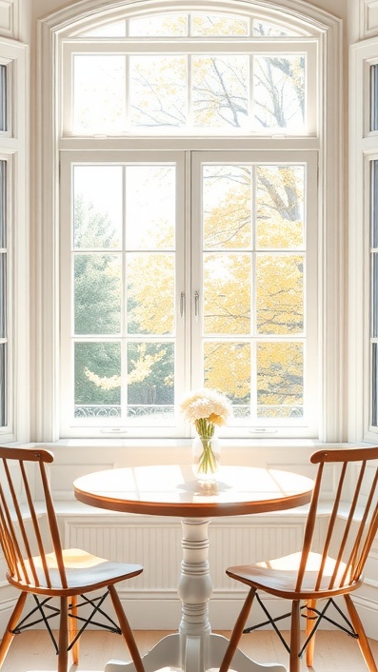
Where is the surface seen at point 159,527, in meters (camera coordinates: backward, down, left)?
(-4.38, 0.91, 0.14)

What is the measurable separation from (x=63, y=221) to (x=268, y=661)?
230cm

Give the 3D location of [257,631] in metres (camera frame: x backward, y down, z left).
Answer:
(-4.34, 1.39, -0.32)

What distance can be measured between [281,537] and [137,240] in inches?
63.9

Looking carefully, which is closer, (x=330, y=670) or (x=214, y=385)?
(x=330, y=670)

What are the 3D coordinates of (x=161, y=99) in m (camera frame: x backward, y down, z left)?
(-4.67, -1.18, 0.14)

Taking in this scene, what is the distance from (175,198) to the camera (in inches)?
183

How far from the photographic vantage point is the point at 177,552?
172 inches

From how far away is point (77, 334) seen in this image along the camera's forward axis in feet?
15.4

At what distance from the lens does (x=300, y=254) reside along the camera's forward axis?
4.65 meters

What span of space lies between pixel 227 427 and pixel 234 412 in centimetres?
9

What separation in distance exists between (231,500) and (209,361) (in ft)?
4.81

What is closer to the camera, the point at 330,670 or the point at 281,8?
the point at 330,670

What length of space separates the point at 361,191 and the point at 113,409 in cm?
162

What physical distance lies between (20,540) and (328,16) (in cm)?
290

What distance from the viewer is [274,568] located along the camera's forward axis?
3.52m

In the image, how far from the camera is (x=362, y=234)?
4428 millimetres

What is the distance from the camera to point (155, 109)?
467 centimetres

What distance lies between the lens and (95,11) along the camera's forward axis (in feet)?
14.9

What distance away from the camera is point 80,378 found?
468 cm

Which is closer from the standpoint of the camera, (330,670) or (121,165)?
(330,670)
